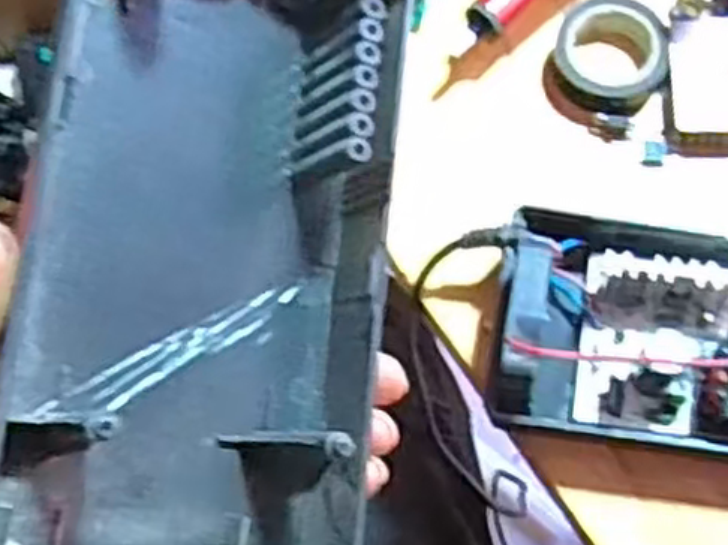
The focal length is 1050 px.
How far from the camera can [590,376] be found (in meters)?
0.390

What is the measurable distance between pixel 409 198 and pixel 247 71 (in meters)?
0.116

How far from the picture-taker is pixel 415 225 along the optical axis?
1.421 feet

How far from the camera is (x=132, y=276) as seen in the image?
32.1 centimetres

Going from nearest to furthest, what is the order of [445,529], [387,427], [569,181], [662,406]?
1. [387,427]
2. [662,406]
3. [569,181]
4. [445,529]

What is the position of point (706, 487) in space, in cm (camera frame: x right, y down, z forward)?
(12.8, 8.1, 38.5)

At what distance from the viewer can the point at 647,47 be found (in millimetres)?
433

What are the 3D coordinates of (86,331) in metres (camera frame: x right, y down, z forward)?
(-0.078, 0.016, 0.311)

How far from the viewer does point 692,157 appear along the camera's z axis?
0.427 meters

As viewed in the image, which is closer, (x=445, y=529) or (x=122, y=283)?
(x=122, y=283)

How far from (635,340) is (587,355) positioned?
1.9 centimetres

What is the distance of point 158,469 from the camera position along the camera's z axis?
1.034 ft

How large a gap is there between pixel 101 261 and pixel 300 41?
9.6 cm

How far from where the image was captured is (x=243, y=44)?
0.342 meters

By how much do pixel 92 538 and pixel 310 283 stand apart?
97 millimetres

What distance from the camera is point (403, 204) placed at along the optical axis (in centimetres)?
43.6

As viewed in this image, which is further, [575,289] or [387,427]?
[575,289]

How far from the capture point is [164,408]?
31.8cm

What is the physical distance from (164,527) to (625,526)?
0.558ft

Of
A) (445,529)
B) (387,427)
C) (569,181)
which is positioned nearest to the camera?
(387,427)

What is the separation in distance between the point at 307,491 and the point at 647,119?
8.51 inches

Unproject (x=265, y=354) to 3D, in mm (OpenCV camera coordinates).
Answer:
(-30, 25, 333)

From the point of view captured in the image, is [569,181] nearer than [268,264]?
No
